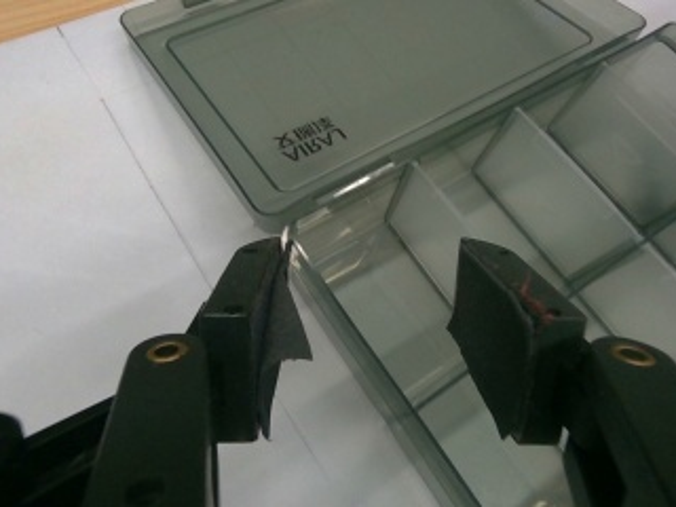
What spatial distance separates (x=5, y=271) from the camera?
0.524ft

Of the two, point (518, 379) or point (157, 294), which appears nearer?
point (518, 379)

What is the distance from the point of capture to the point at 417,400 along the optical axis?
6.32 inches

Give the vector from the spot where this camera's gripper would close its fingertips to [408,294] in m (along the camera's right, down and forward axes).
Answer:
(0.020, 0.009, 0.063)

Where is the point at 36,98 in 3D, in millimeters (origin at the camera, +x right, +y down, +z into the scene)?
(-129, -67, 190)

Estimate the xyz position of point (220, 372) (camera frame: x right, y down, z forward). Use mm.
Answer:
(-19, 19, 72)

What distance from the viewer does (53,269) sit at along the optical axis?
162 millimetres

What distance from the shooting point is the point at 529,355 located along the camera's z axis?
72mm

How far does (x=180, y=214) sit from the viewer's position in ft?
0.582

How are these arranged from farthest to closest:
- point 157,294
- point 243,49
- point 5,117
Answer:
1. point 243,49
2. point 5,117
3. point 157,294

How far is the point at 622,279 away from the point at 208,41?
7.89 inches

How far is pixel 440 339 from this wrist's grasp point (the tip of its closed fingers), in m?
0.070

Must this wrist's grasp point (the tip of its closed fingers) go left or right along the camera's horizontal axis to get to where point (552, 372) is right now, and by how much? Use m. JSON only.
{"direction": "right", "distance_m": 0.026}

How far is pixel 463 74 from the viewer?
22.6 cm

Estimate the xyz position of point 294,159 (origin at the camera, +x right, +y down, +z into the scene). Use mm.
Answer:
(-18, -40, 193)

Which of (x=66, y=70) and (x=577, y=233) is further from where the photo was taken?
(x=66, y=70)

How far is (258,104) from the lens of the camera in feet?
0.664

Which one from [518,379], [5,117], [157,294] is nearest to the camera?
[518,379]

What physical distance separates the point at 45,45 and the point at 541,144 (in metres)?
0.216

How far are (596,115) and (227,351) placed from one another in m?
0.185

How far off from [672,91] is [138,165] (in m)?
0.219

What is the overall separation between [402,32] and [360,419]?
7.38 inches

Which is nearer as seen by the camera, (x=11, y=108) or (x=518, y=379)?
(x=518, y=379)

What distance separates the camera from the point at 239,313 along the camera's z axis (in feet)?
0.235

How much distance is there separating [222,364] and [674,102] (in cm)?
20.6

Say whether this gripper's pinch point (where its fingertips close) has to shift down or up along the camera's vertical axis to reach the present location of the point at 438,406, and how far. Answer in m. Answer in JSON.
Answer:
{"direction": "down", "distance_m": 0.047}

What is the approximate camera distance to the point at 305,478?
0.481 ft
